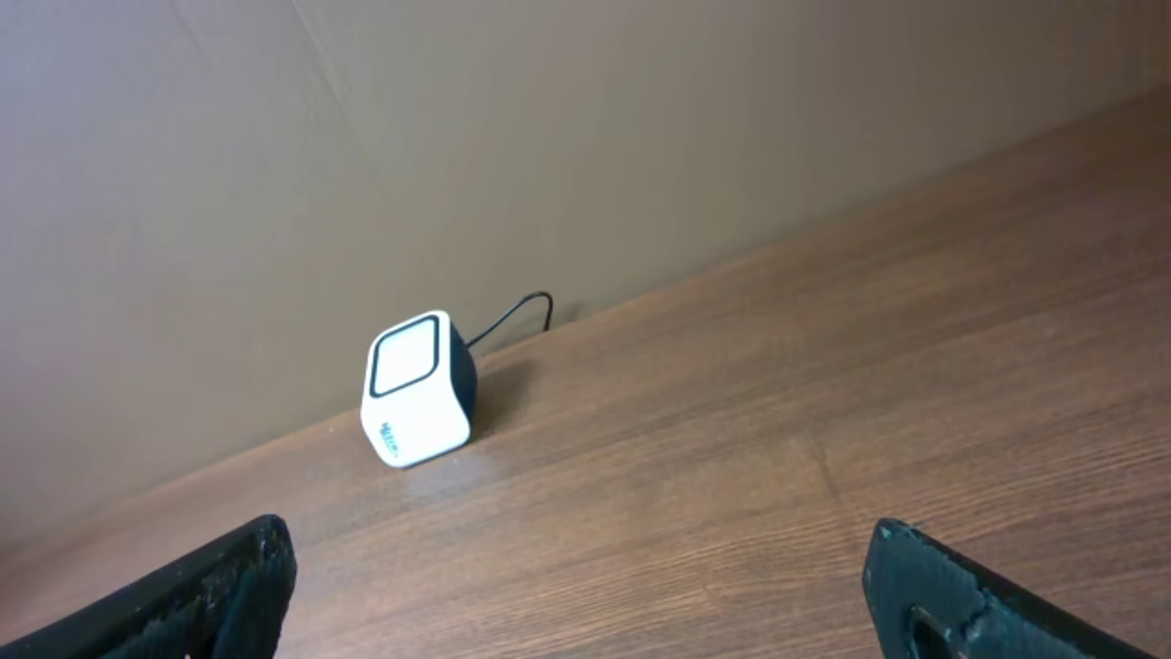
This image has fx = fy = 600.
will need to grip the white barcode scanner, how wide is it 4.3 in
